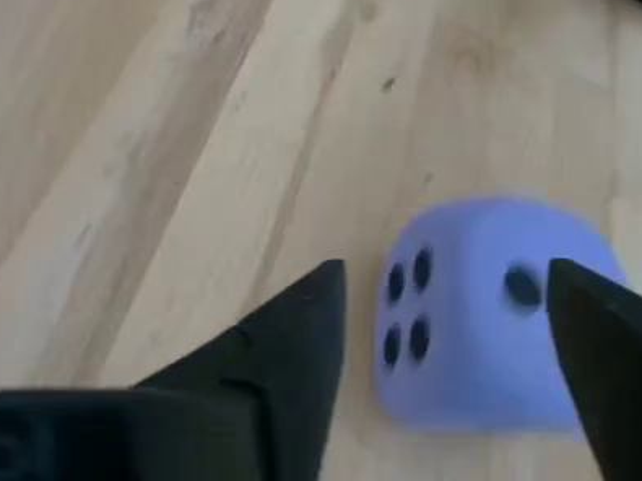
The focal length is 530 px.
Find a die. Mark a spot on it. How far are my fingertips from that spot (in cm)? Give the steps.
Where the fingertips would meet: pixel (443, 281), depth ≈ 10.9 cm
Die: pixel (498, 322), depth ≈ 16.2 cm
Ahead = object depth − fingertip depth = 16.2 − 10.9 = 5.3 cm
Right of the fingertips ≈ 2.2 cm
Down from the fingertips ≈ 2.2 cm
Distance = √(ahead² + right² + down²) = √(5.3² + 2.2² + 2.2²) = 6.1 cm
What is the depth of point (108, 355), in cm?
18.9
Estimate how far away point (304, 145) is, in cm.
25.8
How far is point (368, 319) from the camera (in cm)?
23.4
